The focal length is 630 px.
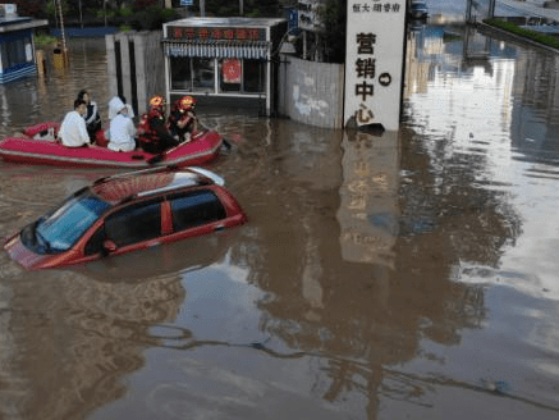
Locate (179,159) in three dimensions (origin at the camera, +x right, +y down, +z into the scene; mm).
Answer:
(-2279, -1159, 14303)

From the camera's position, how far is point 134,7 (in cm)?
5450

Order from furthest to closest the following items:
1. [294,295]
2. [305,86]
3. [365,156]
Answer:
1. [305,86]
2. [365,156]
3. [294,295]

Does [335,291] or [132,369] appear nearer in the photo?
[132,369]

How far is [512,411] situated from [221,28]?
15077mm

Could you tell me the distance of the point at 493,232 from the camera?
10.7m

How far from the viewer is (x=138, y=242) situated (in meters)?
9.48

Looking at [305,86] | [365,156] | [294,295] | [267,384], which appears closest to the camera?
[267,384]

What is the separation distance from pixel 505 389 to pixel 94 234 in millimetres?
5745

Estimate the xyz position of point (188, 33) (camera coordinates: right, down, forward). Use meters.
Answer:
(-2.81, -5.45, 19.17)

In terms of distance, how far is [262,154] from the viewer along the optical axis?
51.7 feet

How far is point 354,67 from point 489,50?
22234mm

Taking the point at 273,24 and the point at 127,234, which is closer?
the point at 127,234

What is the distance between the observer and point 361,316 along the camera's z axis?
26.7 ft

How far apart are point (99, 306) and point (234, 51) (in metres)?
12.4

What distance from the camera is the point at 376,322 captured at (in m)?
8.00

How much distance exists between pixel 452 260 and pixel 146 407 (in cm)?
529

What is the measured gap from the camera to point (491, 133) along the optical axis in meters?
17.5

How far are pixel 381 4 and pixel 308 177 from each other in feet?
19.7

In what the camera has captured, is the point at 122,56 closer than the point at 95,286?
No

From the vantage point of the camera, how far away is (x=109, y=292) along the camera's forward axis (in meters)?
8.61

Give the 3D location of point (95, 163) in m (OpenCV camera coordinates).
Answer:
(-4.13, -1.05, 14.04)

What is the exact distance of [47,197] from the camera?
12512 millimetres
